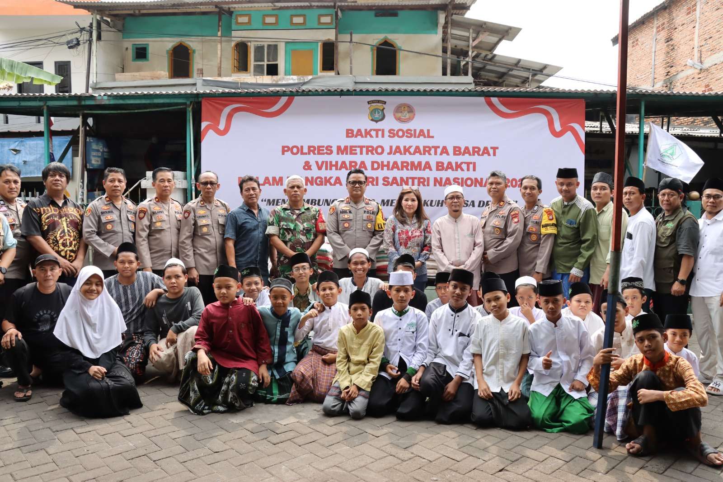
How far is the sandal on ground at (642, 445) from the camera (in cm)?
343.9
